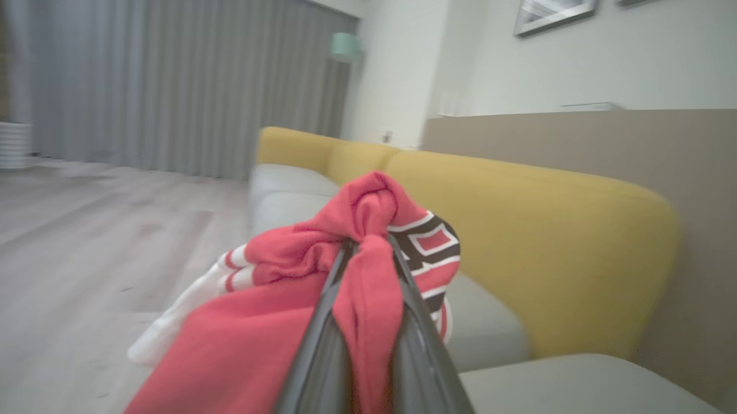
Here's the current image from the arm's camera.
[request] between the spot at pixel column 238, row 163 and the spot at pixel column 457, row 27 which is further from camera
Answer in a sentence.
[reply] Of the spot at pixel column 238, row 163 and the spot at pixel column 457, row 27, the camera is farther from the spot at pixel column 238, row 163.
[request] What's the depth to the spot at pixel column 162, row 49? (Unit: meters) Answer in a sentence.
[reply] In this image, the depth of the spot at pixel column 162, row 49 is roughly 2.60 meters.
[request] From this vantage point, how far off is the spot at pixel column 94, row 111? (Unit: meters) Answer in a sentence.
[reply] The scene depth at the spot at pixel column 94, row 111 is 2.54 meters.
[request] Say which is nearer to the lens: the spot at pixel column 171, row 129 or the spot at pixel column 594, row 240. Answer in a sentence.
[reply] Comparing how far the spot at pixel column 171, row 129 and the spot at pixel column 594, row 240 are from the camera, the nearer is the spot at pixel column 594, row 240.
